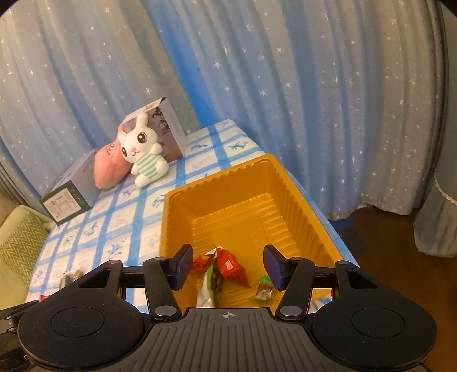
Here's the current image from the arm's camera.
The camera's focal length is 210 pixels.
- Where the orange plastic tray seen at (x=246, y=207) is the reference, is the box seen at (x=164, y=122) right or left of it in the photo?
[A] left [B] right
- A
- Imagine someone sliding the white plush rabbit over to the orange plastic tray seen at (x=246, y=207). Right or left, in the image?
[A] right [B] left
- A
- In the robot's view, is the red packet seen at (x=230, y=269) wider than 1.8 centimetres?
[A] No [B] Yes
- B
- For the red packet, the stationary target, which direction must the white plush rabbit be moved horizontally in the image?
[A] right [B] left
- A
